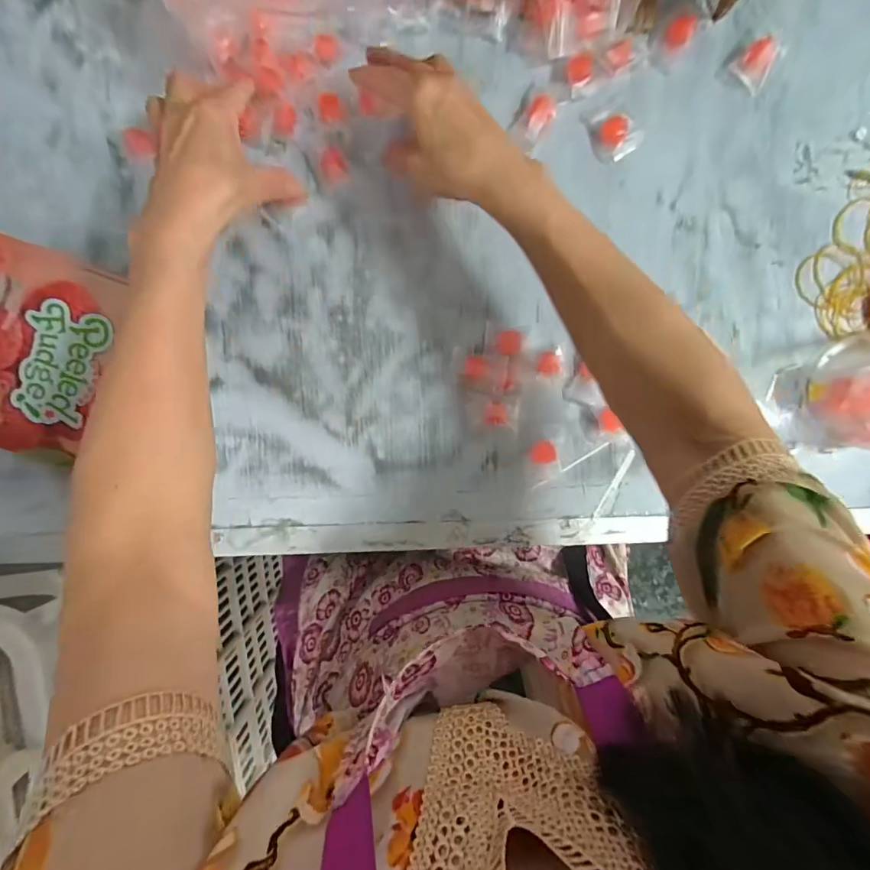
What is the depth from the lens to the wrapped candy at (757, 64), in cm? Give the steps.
Edges: (776, 39), (739, 81)
Actual size across the line of sight: about 4.7 cm
Apparent size = sqrt((776 - 739)^2 + (81 - 39)^2) = 56 px
Focal length: about 430 px
Distance = focal length * actual size / apparent size = 430 * 4.7 / 56 = 36.1 cm
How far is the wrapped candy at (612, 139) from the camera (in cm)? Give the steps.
Edges: (605, 111), (621, 159)
Actual size across the line of sight: about 4.5 cm
Apparent size = sqrt((621 - 605)^2 + (159 - 111)^2) = 51 px
Distance = focal length * actual size / apparent size = 430 * 4.5 / 51 = 37.9 cm
